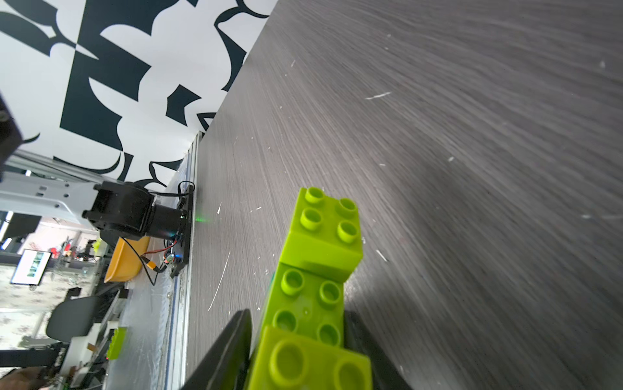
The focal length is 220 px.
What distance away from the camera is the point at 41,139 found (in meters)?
0.584

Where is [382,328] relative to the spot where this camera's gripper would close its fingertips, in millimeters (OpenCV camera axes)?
(49, 23, 36)

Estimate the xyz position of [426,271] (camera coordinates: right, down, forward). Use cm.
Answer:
(7.1, 3.9, 12.3)

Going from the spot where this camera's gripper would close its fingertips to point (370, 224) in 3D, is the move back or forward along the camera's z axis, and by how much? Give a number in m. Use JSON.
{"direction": "forward", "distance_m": 0.061}

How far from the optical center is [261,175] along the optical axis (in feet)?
0.973

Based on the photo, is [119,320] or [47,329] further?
[47,329]

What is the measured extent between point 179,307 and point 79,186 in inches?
10.01

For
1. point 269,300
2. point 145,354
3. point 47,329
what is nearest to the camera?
point 269,300

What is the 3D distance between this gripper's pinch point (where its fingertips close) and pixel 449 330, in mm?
76

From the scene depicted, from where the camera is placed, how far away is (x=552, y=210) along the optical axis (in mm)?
94

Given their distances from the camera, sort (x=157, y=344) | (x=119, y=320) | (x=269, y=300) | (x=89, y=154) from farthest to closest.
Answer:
(x=119, y=320)
(x=89, y=154)
(x=157, y=344)
(x=269, y=300)

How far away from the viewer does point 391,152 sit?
0.160 meters

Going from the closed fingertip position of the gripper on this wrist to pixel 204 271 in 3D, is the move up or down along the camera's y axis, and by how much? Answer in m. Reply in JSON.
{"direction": "down", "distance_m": 0.062}

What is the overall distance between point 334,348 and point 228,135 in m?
0.460

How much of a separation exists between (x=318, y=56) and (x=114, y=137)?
65.8cm

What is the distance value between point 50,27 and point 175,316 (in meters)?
0.614

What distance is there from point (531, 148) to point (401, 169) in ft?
0.203

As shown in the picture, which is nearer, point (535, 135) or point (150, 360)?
point (535, 135)

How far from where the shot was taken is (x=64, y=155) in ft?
2.049

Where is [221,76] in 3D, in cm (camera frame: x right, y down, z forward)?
(-21.4, -30.3, 59.2)

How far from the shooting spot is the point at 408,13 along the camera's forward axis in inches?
7.40

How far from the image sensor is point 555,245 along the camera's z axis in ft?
0.298

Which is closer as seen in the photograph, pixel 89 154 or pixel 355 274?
pixel 355 274

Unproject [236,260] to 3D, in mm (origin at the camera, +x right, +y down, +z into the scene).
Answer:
(-82, 77, 281)

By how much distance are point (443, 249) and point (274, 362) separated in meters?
0.107

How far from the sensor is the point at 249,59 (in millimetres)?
507

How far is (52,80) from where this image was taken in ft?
1.685
